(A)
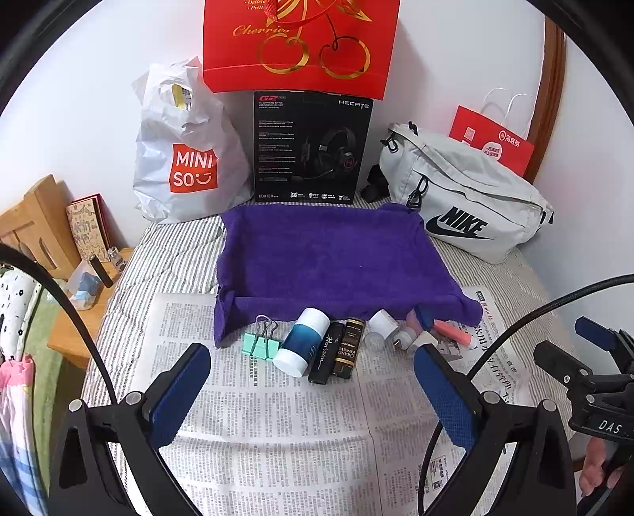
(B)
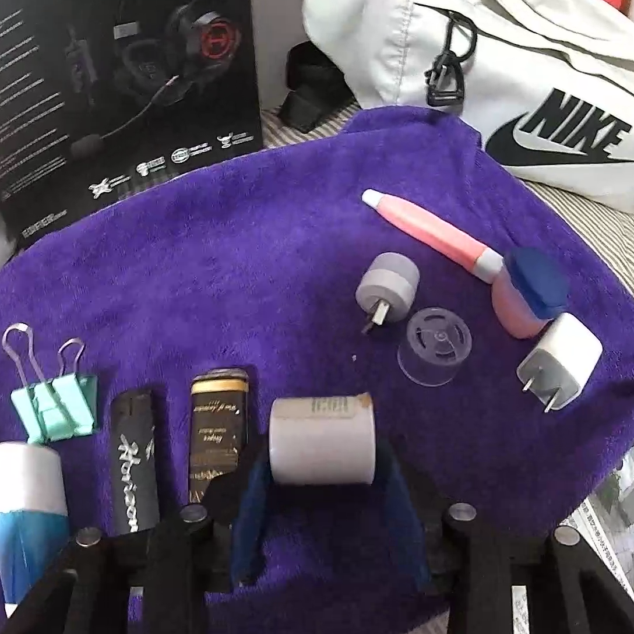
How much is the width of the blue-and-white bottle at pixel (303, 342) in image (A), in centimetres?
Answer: Something like 3.6 cm.
